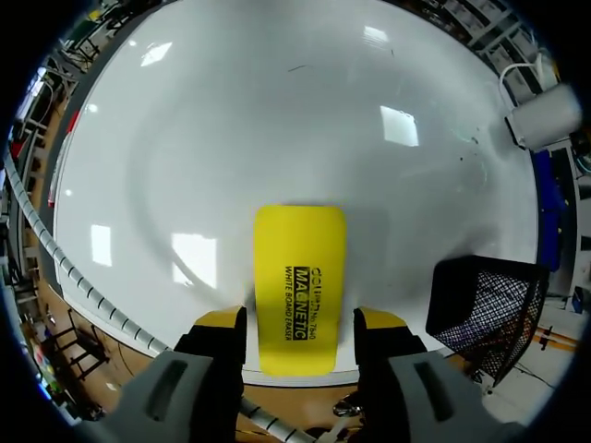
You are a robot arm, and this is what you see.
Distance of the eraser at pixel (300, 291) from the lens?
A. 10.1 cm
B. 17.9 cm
A
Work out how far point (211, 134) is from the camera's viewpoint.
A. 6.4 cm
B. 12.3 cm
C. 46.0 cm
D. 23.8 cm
B
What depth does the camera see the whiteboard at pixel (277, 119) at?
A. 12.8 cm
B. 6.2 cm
A
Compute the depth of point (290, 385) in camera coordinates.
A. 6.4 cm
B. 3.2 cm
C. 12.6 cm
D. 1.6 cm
C
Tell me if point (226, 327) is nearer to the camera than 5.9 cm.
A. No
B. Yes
A
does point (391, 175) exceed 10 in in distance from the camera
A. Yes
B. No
B
